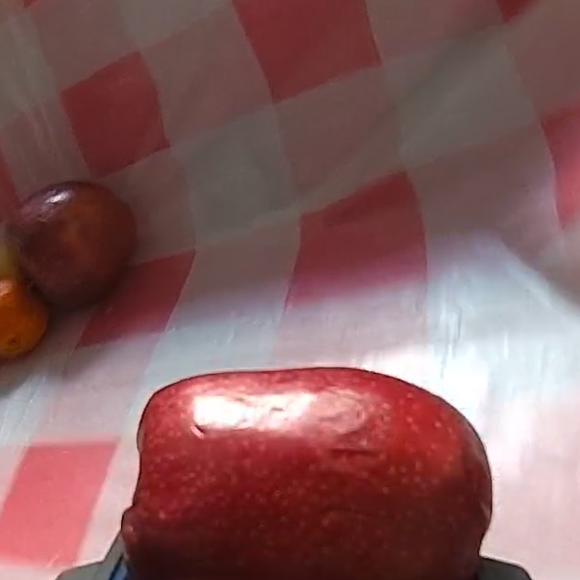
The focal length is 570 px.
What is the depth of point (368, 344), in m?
0.187
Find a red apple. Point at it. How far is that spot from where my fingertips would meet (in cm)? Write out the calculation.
Where the fingertips would meet: pixel (301, 529), depth ≈ 12.9 cm
Red apple: pixel (310, 516), depth ≈ 8.2 cm
Ahead = object depth - fingertip depth = 8.2 - 12.9 = -4.7 cm
Right of the fingertips ≈ 0.1 cm
Down from the fingertips ≈ -1.5 cm
Total distance = sqrt(ahead^2 + right^2 + down^2) = sqrt((-4.7)^2 + 0.1^2 + (-1.5)^2) = 4.9 cm
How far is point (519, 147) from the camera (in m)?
0.187
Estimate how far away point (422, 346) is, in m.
0.177
